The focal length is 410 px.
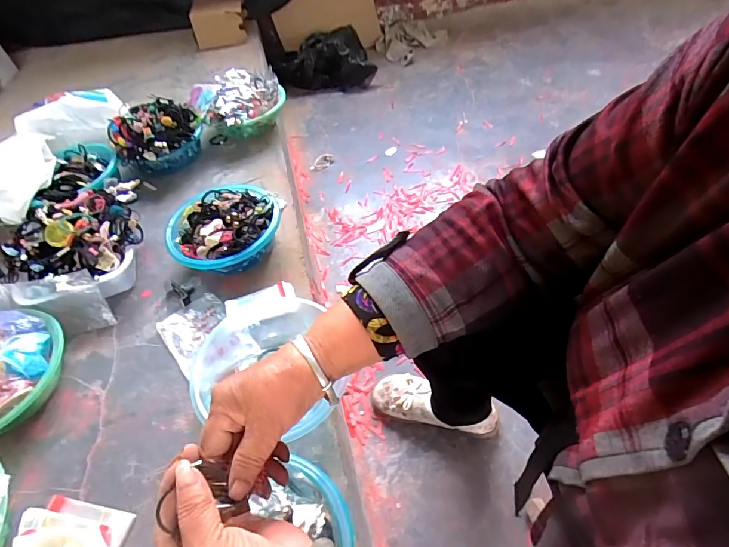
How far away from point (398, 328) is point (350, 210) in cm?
93.2

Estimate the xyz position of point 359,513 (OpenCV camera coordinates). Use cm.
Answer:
(-0.7, 32.6, 55.2)

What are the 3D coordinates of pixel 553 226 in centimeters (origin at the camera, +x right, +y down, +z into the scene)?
(13.4, -3.3, 28.9)

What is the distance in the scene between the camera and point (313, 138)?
1.531 meters

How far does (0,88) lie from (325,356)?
81.54 inches

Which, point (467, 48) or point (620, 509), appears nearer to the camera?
point (620, 509)

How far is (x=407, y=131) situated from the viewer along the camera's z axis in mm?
1449

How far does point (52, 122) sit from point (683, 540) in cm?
141.8

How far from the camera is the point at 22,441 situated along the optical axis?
65.4cm

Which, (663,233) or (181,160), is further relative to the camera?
(181,160)

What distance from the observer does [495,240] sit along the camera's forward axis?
335 millimetres

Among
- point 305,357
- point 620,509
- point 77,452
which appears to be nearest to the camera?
point 620,509

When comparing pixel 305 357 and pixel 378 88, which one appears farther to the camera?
pixel 378 88

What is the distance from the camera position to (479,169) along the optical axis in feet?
4.209

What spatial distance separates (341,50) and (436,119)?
49.3 cm

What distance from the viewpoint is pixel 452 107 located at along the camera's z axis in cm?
151.1

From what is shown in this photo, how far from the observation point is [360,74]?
1673 millimetres

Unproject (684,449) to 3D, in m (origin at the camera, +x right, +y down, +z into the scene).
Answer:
(0.144, 0.079, 0.182)

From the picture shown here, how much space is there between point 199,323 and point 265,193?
304 millimetres

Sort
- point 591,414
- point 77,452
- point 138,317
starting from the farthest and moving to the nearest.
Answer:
point 138,317 → point 77,452 → point 591,414

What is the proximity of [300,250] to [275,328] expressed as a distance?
212 mm

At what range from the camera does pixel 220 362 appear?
0.702 meters

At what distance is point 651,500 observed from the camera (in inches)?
8.34
